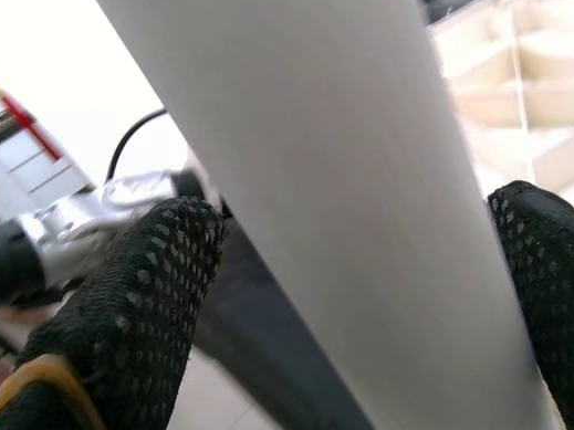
what depth is the spot at (505, 259) at

0.079m

distance camera the spot at (143, 199)

0.305m

From where this photo was taken, how far away is the spot at (551, 266)?

0.067m

Give the depth of the spot at (398, 365) relative to the camera.

0.069m

Give me the range from the camera to the spot at (64, 209).

0.297m

Let me know the depth of the spot at (214, 231).

0.095m

what depth is the spot at (542, 175) at

0.245m

